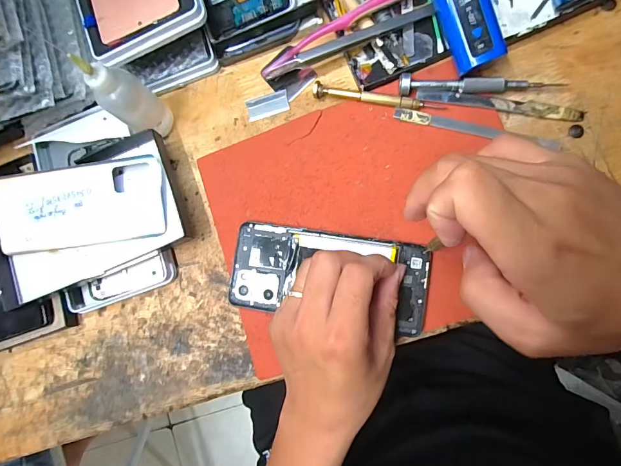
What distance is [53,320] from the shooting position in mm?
342

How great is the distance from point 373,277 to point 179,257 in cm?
18.6

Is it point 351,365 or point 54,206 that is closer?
point 351,365

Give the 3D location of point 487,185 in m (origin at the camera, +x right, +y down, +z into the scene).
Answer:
(0.078, -0.021, 0.163)

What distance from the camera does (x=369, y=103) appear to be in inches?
12.48

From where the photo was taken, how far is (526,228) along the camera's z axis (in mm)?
162

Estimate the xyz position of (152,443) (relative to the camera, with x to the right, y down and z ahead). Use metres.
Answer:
(-0.430, 0.576, 1.012)

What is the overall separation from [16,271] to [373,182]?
33.0cm

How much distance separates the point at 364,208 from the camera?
1.021 feet

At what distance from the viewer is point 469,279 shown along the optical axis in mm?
204

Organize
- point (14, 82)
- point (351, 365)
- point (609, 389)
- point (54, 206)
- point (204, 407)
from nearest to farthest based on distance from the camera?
1. point (351, 365)
2. point (14, 82)
3. point (54, 206)
4. point (609, 389)
5. point (204, 407)

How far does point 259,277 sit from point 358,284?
105 mm

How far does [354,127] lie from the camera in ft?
1.046

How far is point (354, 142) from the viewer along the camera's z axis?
318 mm

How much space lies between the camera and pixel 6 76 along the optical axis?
282 millimetres

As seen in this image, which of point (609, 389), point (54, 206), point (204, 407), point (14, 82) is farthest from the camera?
point (204, 407)

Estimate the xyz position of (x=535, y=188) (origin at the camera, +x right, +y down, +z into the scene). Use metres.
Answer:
(0.104, -0.020, 0.172)

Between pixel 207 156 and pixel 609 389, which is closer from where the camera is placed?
pixel 207 156

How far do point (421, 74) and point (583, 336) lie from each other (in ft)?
0.765

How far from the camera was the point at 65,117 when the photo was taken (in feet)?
1.129

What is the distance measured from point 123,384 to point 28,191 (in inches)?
7.46

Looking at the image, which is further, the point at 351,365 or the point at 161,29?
the point at 161,29

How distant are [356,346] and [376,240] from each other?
100 millimetres
